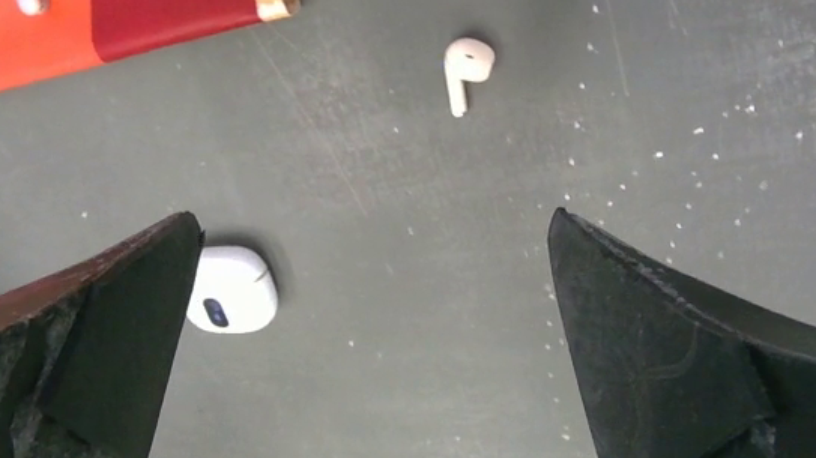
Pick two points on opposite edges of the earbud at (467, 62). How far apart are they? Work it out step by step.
True size ≈ 2.4 cm
Edge pixels: (448, 92), (482, 41)
Size in the image = sqrt((482 - 448)^2 + (92 - 41)^2) = 61 px
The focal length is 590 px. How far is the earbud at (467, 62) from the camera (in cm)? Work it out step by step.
Depth = focal length * true size / size in the image = 590 * 2.4 / 61 = 23.2 cm
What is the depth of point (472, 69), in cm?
21.5
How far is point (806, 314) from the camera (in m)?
0.219
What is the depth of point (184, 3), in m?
0.249
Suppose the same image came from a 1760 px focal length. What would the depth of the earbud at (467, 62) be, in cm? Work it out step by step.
Depth = focal length * true size / size in the image = 1760 * 2.4 / 61 = 69.2 cm
